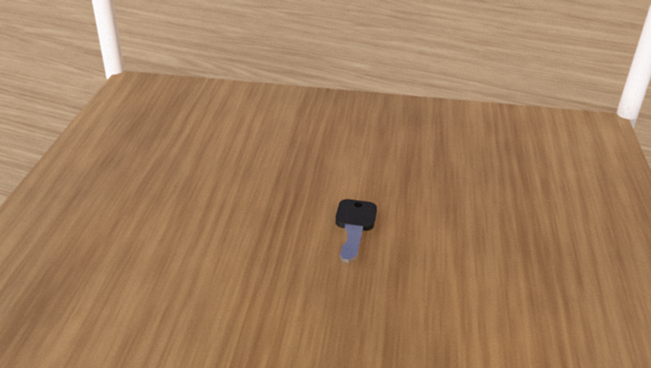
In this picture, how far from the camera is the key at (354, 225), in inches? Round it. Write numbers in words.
Twelve inches
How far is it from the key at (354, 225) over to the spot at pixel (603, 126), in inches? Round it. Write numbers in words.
Seven inches
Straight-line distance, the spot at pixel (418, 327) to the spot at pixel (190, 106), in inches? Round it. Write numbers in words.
Eight inches
